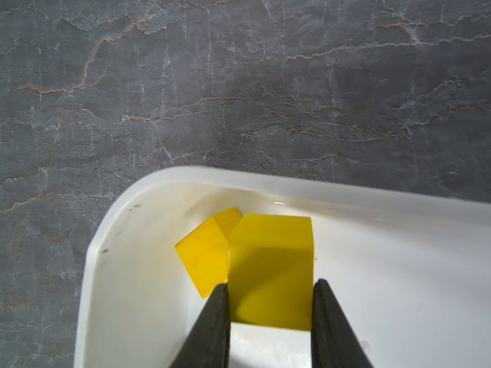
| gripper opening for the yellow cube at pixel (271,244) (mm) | 29 |
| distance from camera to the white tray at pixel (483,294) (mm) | 121 |
